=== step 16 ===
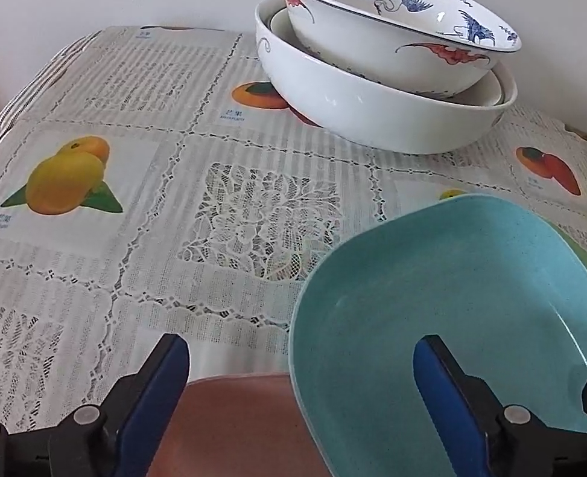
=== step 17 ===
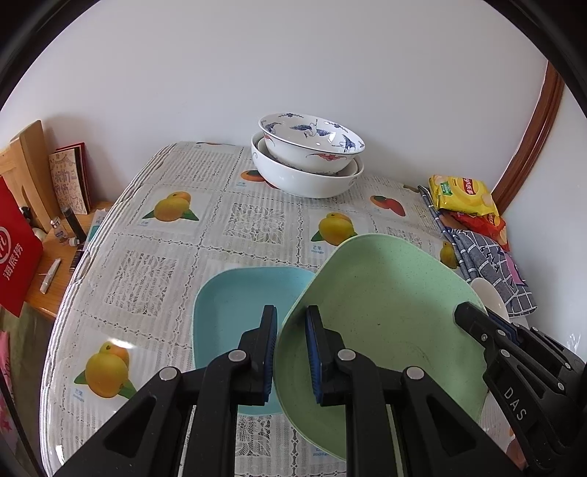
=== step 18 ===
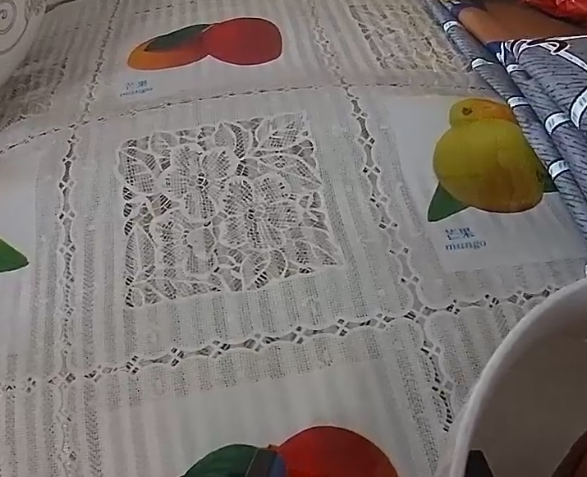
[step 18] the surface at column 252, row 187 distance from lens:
200 millimeters
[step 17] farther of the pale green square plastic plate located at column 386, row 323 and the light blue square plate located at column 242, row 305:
The light blue square plate
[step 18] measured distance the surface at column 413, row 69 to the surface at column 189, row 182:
134 millimeters
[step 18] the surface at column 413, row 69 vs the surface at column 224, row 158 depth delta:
46 millimeters
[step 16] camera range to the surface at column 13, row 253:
163 millimeters
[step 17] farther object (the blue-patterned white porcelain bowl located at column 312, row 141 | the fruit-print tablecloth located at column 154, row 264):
The blue-patterned white porcelain bowl
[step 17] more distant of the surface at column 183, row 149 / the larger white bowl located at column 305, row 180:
The surface at column 183, row 149
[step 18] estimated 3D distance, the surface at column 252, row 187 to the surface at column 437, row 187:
74 millimeters
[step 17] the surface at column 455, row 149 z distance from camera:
437 millimeters
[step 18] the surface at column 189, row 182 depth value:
202 millimeters
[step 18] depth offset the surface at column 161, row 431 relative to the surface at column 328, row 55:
-116 millimeters
